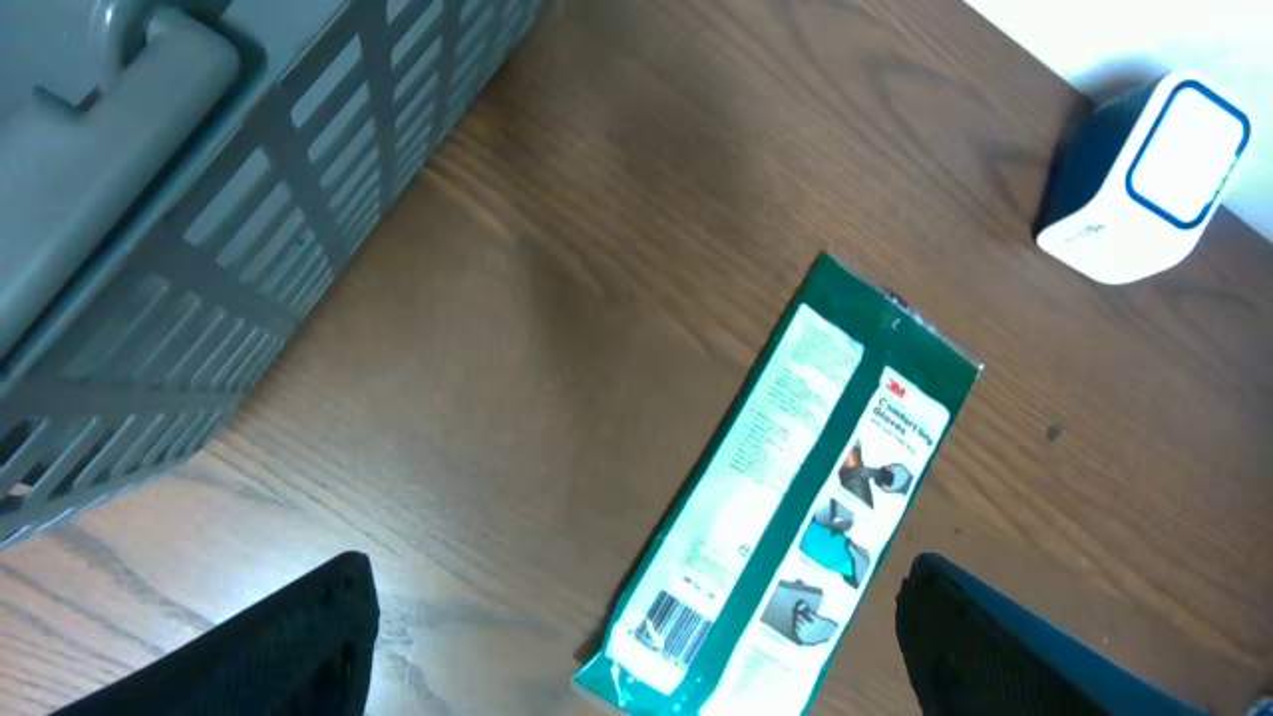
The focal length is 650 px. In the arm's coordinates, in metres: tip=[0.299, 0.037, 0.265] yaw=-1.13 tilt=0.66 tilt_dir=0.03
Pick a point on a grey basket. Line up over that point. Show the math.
Grey basket: pixel (144, 349)
Where the gripper would land: (488, 486)
Error right in the image ≈ -0.097 m
Error up in the image ≈ 0.043 m
Image right, in the arm's axes = (cos(yaw), sin(yaw)) = (cos(-1.13), sin(-1.13)) = (0.427, -0.904)
Image up, in the arm's axes = (-sin(yaw), cos(yaw)) = (0.904, 0.427)
Move = error right · image right + error up · image up = -0.097 · (0.427, -0.904) + 0.043 · (0.904, 0.427) = (-0.003, 0.106) m
Target = tip + move = (0.299, 0.037) + (-0.003, 0.106) = (0.296, 0.143) m
Length of the move = √((-0.003)² + 0.106²) = 0.106 m
Lined up already (within 0.02 m)? 0.106 ≥ 0.02, so no
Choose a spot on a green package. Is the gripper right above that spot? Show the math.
Green package: pixel (744, 593)
Where the gripper would land: (488, 486)
Error right in the image ≈ 0.146 m
Error up in the image ≈ -0.061 m
Image right, in the arm's axes = (cos(yaw), sin(yaw)) = (cos(-1.13), sin(-1.13)) = (0.427, -0.904)
Image up, in the arm's axes = (-sin(yaw), cos(yaw)) = (0.904, 0.427)
Move = error right · image right + error up · image up = 0.146 · (0.427, -0.904) + (-0.061) · (0.904, 0.427) = (0.007, -0.158) m
Target = tip + move = (0.299, 0.037) + (0.007, -0.158) = (0.306, -0.121) m
Length of the move = √(0.007² + (-0.158)²) = 0.158 m
Lined up (within 0.02 m)? 0.158 ≥ 0.02, so no
